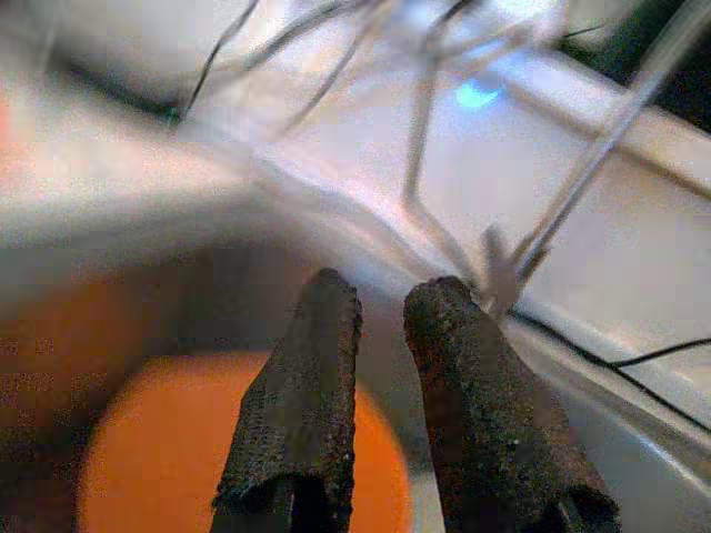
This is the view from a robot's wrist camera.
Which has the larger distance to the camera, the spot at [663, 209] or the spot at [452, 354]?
spot at [663, 209]
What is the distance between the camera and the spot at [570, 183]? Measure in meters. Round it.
0.38
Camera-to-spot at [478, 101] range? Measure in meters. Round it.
0.43
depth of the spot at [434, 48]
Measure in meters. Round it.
0.42
